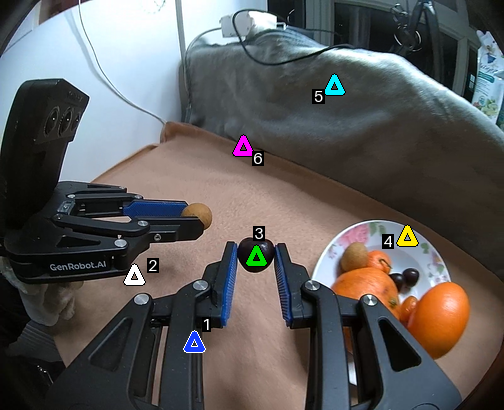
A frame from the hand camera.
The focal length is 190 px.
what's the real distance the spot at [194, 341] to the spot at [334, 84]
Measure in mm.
250 millimeters
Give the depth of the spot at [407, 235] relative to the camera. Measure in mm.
172 millimeters
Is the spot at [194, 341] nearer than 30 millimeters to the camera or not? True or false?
false
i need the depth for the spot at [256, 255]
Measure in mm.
116 millimeters
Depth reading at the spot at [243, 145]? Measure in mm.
330 millimeters
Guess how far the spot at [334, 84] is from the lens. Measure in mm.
181 millimeters
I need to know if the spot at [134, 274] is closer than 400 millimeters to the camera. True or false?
true
